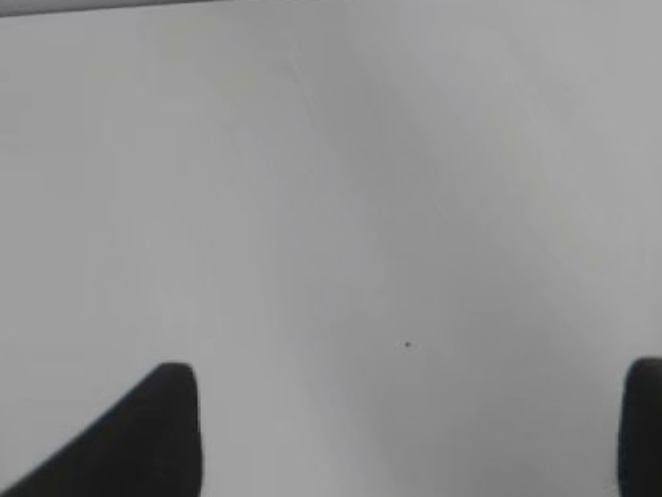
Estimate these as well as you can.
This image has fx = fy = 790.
[request] Check which of pixel (138, 284) and pixel (491, 16) is farther from the camera.
[reply] pixel (491, 16)
[request] Where along the depth axis is pixel (617, 10), counting from the camera?
[reply] ~20.1in
[request] How much is the distance from pixel (420, 389) to pixel (471, 199)?
[reply] ~4.1in
[request] Does pixel (471, 199) appear closer to the camera than pixel (420, 389) in this picture? Answer yes or no.
[reply] no
[request] Identify whichever of pixel (526, 483) and pixel (536, 199) lies farther from the camera.
[reply] pixel (536, 199)
[request] Could you tell me how far apart pixel (617, 10) and pixel (491, 16) really are?
[reply] ~4.3in
[request] Could you tell me how far apart pixel (138, 284) and pixel (526, 483) really are?
[reply] ~6.9in
